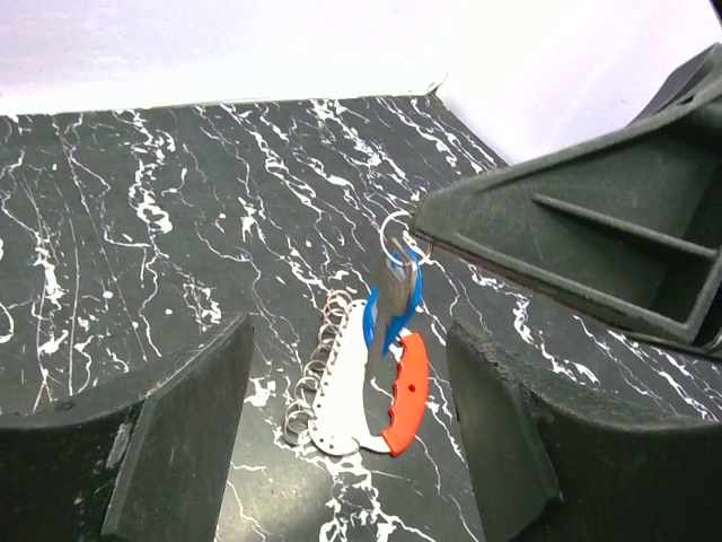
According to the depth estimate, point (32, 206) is 0.385 m from the camera.
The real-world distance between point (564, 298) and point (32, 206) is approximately 0.435 m.
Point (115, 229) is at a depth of 0.396 m.
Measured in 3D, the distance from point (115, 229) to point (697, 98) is 0.414 m.
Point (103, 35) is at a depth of 0.471 m.
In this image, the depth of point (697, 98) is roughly 0.120 m.
